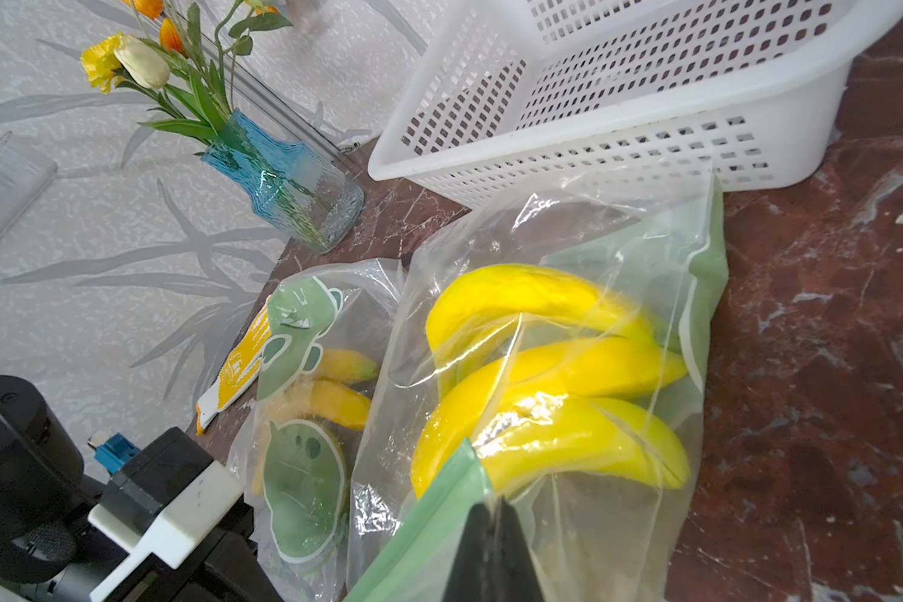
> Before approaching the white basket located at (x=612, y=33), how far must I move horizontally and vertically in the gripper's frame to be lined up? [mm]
right: 116mm, up: 118mm
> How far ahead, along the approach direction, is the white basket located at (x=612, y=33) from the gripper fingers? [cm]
39.1cm
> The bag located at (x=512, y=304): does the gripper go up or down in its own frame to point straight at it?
down
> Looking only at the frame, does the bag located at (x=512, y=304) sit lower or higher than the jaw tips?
higher
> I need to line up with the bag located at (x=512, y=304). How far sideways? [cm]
right: 1.1cm
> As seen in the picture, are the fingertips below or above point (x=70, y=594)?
above
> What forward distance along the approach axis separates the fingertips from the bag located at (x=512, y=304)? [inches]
5.4in
